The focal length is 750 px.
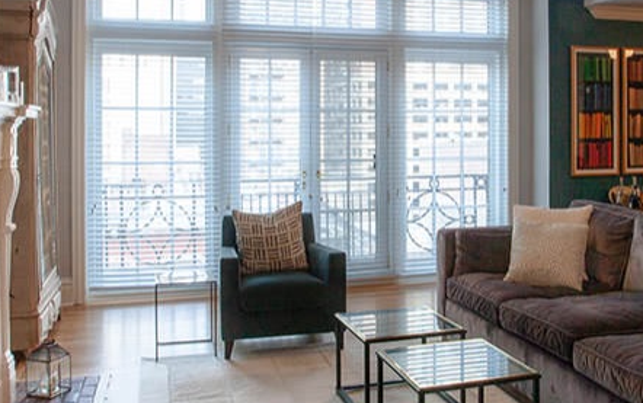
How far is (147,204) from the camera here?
5.96 meters

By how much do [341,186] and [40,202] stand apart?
244 cm

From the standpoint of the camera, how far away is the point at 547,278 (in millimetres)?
4013

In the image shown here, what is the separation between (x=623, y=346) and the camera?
288 cm

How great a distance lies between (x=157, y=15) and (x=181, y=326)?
2396 millimetres

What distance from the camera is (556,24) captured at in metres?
6.21

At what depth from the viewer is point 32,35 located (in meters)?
4.46

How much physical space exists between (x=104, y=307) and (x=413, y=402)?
117 inches

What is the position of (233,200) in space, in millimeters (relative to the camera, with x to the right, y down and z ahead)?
(-679, -20, 6052)

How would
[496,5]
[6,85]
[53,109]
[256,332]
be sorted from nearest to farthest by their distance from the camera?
[6,85] → [256,332] → [53,109] → [496,5]

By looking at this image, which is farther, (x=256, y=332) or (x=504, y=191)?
(x=504, y=191)

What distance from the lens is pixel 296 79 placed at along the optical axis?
6117 mm

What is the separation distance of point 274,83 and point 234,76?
32cm

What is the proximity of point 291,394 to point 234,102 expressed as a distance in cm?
286

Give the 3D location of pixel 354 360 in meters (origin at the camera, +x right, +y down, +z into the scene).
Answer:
(0.20, 0.89, 4.32)

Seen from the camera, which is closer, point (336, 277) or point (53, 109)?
point (336, 277)

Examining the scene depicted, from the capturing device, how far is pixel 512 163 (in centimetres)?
655

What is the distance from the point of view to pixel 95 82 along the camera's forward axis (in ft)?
19.1

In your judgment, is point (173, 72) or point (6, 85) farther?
point (173, 72)

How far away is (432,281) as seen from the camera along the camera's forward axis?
6.50m

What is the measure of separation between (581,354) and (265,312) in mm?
2005

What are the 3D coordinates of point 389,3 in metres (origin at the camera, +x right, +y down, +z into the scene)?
(0.58, -1.68, 6.26)

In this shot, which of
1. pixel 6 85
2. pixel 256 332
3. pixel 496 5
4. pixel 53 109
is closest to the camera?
pixel 6 85
